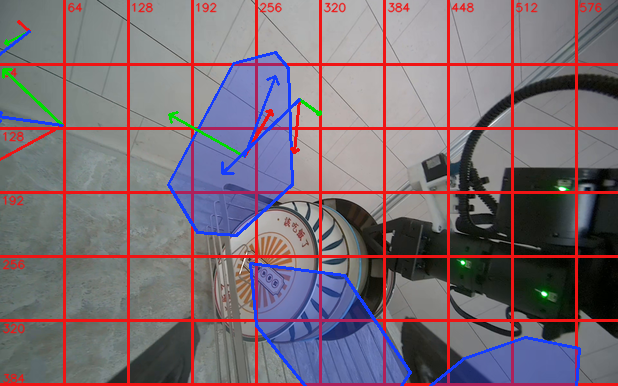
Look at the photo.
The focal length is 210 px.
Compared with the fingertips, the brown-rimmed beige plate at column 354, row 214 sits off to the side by 10.4 centimeters right.
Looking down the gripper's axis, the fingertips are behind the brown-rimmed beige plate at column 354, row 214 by 27.3 centimeters.
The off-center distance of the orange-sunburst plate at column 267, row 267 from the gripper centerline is 4.3 centimeters left.
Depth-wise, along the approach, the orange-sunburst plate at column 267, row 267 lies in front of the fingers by 18.9 centimeters.
